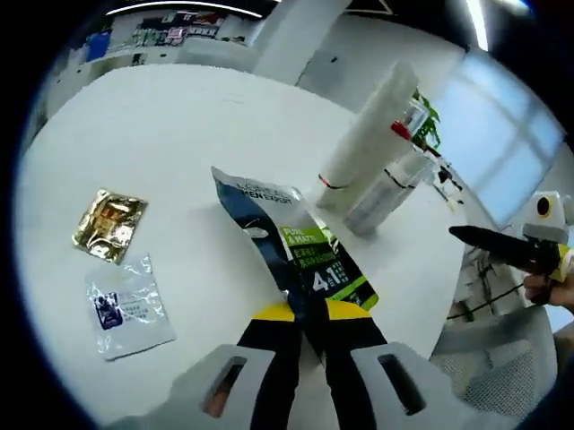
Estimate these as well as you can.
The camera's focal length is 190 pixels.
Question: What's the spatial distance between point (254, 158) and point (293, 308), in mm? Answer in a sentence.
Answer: The distance separating point (254, 158) and point (293, 308) is roughly 198mm.

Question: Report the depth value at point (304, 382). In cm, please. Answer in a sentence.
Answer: Point (304, 382) is at a depth of 9.2cm.

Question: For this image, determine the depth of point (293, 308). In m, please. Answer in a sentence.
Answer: The z-distance from the camera to point (293, 308) is 0.093m.

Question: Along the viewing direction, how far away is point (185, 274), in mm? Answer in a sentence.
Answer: The distance between the lens and point (185, 274) is 108mm.

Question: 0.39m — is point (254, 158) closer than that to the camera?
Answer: Yes.

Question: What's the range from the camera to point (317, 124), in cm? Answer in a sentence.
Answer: The depth of point (317, 124) is 47.6cm.

